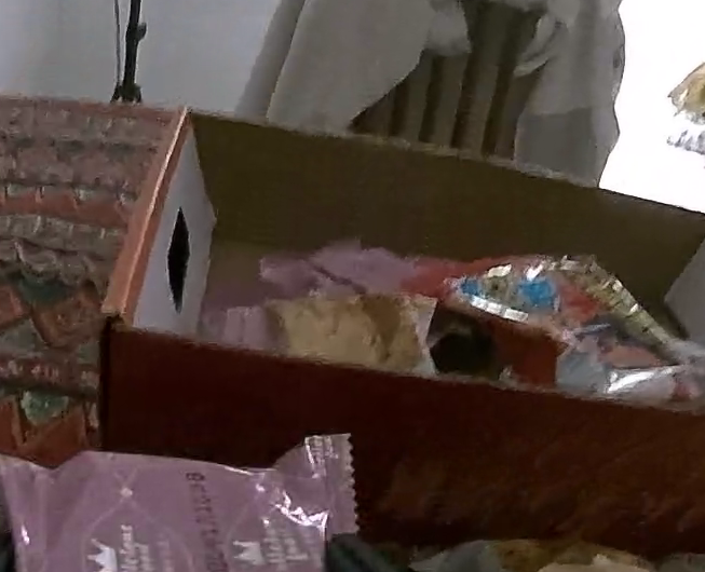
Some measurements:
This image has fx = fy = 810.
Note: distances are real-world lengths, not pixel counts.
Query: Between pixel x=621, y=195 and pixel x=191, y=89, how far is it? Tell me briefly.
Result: approx 1554 millimeters
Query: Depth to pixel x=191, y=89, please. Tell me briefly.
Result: Approximately 1855 millimeters.
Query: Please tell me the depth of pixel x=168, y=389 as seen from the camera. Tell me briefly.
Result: Pixel x=168, y=389 sits about 222 millimeters away.
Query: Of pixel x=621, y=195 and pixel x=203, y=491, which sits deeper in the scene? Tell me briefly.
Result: Pixel x=621, y=195 is farther.
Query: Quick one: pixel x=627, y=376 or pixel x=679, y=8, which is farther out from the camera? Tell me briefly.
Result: That's pixel x=679, y=8.
